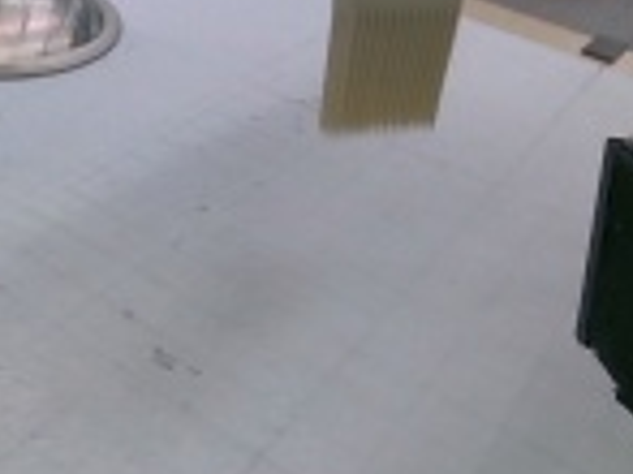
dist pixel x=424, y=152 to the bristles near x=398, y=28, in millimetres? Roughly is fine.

220

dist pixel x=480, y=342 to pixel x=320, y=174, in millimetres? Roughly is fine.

102

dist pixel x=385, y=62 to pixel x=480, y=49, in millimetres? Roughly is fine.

350

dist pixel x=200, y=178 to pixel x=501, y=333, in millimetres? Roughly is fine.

123

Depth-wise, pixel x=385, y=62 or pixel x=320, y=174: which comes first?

pixel x=385, y=62

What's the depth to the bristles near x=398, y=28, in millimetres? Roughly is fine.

206

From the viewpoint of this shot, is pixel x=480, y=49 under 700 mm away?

yes

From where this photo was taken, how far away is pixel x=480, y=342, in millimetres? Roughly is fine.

320

